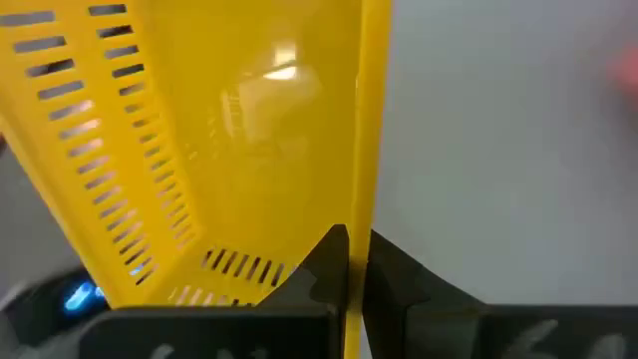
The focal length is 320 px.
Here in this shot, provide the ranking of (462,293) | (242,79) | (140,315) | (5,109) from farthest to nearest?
(242,79) > (5,109) > (462,293) > (140,315)

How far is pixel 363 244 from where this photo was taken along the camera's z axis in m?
0.08

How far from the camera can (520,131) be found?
0.757ft

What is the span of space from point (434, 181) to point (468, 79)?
81 millimetres

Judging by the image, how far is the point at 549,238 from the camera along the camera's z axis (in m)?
0.24

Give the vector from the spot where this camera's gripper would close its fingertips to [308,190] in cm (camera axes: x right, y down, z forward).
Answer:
(-1.8, -1.4, 8.2)

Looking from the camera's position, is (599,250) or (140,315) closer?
(140,315)

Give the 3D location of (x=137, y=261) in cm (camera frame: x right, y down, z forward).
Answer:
(-10.5, 4.5, 18.3)

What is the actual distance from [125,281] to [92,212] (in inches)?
1.71

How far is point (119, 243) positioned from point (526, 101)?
0.28 meters

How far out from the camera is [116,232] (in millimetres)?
170

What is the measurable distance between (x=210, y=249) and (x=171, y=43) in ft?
0.44

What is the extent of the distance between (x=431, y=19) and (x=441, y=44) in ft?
0.07

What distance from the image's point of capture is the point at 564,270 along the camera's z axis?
0.24 m

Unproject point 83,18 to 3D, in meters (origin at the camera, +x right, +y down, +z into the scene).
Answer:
(-0.113, -0.078, 0.151)

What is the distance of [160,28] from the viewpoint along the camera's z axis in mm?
174

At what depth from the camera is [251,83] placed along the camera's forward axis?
0.17m

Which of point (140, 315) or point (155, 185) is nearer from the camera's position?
point (140, 315)

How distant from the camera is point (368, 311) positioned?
8.4cm

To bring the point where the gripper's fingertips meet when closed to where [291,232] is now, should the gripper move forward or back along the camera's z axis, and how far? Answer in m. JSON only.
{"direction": "forward", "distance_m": 0.098}

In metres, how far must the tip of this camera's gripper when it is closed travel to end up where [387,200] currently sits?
0.17

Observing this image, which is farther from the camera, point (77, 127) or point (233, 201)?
point (233, 201)

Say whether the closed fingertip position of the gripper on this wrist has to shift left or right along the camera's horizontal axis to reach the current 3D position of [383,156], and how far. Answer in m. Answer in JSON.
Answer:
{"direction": "right", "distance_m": 0.041}

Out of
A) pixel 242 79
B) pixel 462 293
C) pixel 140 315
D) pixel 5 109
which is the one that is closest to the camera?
pixel 140 315

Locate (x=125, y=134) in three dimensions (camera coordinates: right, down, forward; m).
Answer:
(-0.107, -0.026, 0.174)

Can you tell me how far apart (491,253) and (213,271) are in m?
0.21

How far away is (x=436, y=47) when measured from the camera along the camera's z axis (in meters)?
0.24
